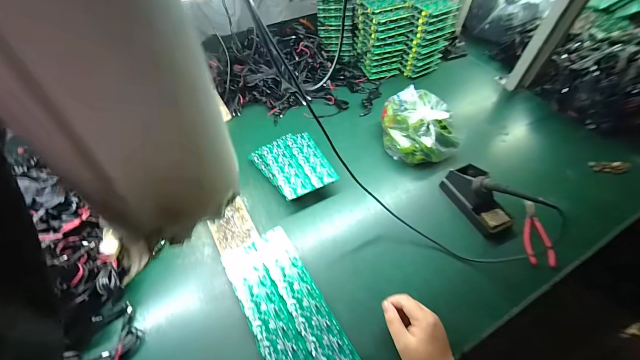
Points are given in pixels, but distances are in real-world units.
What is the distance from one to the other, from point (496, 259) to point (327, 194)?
0.361 m

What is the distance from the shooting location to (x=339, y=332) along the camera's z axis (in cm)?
45.7

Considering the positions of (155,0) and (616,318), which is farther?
(616,318)

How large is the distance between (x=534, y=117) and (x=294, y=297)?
92.6 cm

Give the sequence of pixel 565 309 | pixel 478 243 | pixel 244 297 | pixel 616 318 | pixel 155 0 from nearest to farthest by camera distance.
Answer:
pixel 155 0 → pixel 244 297 → pixel 478 243 → pixel 616 318 → pixel 565 309

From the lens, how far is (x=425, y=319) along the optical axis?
415 millimetres

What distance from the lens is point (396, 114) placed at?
69.8 cm

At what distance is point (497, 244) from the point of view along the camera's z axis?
56.8 centimetres

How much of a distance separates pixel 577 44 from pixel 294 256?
42.75 inches

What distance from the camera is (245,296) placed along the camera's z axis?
19.26 inches

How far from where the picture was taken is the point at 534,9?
954 millimetres

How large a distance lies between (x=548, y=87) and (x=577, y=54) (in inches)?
6.55

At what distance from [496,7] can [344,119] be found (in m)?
0.744

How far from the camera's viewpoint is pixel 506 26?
0.994 metres

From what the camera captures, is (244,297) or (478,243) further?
(478,243)

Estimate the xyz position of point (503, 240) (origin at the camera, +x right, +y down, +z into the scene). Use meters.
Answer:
(0.373, 0.123, 0.572)

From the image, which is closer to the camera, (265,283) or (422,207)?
(265,283)

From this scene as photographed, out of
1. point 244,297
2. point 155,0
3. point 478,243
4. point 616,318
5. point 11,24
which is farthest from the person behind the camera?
point 616,318

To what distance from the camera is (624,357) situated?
67.6 cm

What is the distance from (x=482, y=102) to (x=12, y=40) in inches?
46.14

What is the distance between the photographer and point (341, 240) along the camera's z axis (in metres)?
0.584

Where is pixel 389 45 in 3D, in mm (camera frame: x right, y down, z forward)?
(210, -403, 844)

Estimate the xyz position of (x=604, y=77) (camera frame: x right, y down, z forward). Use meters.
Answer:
(0.809, -0.293, 0.799)
